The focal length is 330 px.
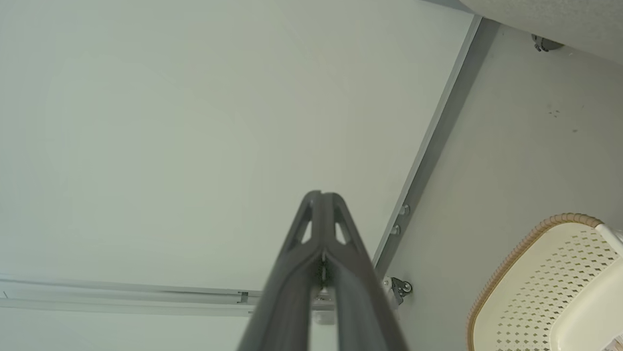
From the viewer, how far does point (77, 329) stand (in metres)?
0.868

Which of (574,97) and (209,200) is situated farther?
(209,200)

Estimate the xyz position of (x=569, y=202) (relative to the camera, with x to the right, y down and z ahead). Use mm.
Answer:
(418, 44, 523)

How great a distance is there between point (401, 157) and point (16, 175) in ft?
3.234

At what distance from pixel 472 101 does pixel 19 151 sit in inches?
43.14

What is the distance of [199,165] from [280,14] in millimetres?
413

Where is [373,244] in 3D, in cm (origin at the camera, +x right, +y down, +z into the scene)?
(19.5, 21.9, 103.9)

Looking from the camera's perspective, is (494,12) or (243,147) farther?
(243,147)

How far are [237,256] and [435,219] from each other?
0.594 metres

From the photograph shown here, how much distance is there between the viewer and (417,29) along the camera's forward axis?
2.305 feet

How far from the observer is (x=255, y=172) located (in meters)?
0.861

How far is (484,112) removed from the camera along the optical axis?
742 millimetres

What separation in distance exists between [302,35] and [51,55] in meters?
0.524

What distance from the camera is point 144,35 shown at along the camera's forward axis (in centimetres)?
66.4

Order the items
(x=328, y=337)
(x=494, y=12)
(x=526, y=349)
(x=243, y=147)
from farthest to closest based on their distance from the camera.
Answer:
(x=328, y=337), (x=243, y=147), (x=526, y=349), (x=494, y=12)

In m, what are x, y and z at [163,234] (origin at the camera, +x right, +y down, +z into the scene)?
(-0.426, 0.170, 0.940)

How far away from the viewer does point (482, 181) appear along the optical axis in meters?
0.727

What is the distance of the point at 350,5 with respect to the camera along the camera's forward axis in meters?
0.667

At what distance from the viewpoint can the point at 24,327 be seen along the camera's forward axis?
2.774 feet

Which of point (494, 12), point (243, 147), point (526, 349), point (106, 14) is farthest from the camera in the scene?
point (243, 147)

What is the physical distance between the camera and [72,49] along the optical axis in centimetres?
66.4

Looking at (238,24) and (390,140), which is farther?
(390,140)

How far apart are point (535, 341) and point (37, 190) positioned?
1.127m
